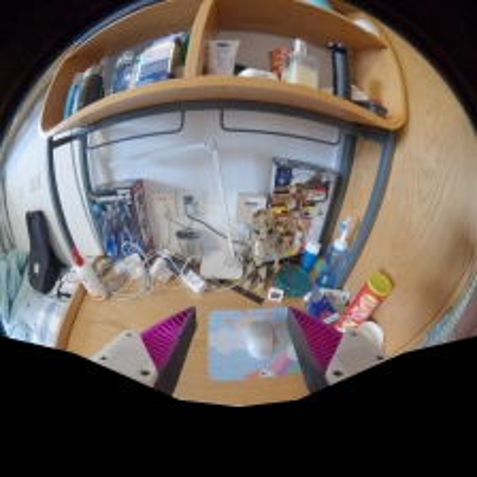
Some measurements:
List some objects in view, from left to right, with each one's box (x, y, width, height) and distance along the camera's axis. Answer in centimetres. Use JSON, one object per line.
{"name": "white bottle with red cap", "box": [72, 249, 34, 51], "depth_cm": 40.9}
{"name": "model kit box", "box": [89, 179, 64, 81], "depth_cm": 49.3}
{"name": "white desk lamp", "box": [109, 143, 134, 136], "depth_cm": 63.9}
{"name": "white power strip", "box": [162, 249, 47, 45], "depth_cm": 54.8}
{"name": "blue mouse pad", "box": [209, 307, 91, 74], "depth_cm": 37.8}
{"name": "gold robot figurine", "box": [243, 209, 36, 83], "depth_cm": 50.3}
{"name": "white computer mouse", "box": [247, 319, 28, 41], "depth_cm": 39.0}
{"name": "model kit box", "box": [268, 158, 71, 98], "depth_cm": 51.3}
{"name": "teal round container", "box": [275, 266, 36, 32], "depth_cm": 57.1}
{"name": "clear blue pump bottle", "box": [315, 217, 36, 70], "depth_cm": 51.3}
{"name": "red chip canister", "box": [334, 273, 58, 59], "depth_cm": 34.4}

